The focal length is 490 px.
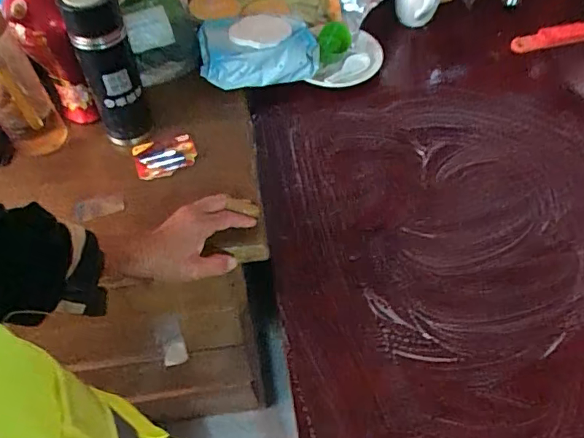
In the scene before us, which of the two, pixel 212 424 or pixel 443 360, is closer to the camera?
pixel 443 360

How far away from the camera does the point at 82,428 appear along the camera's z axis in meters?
0.322

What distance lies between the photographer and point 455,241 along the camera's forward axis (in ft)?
2.056

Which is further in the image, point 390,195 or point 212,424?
point 212,424

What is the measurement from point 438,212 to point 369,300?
0.167m

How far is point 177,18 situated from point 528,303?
24.70 inches

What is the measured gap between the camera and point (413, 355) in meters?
0.537

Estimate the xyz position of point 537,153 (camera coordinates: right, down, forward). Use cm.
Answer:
(36.0, -9.7, 72.4)

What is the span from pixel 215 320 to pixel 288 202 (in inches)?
8.41

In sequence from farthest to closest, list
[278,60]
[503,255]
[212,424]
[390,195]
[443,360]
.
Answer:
[212,424]
[278,60]
[390,195]
[503,255]
[443,360]

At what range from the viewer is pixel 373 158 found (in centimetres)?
70.2

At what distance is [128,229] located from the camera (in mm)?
595

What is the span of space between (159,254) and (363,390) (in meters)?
0.263

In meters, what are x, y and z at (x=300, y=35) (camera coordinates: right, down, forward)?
(0.014, -0.290, 0.774)

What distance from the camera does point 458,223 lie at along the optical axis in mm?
645

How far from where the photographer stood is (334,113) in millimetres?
770

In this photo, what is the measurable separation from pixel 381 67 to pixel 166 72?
13.94 inches

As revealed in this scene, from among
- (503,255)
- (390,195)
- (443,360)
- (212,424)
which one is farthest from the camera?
(212,424)

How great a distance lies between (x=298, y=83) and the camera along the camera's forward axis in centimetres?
77.8

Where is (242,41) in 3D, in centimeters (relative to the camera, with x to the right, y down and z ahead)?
(-7.4, -26.2, 72.5)

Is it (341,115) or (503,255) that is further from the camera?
(341,115)

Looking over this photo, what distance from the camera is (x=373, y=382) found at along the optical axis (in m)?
0.520

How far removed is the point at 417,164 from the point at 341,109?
6.19 inches
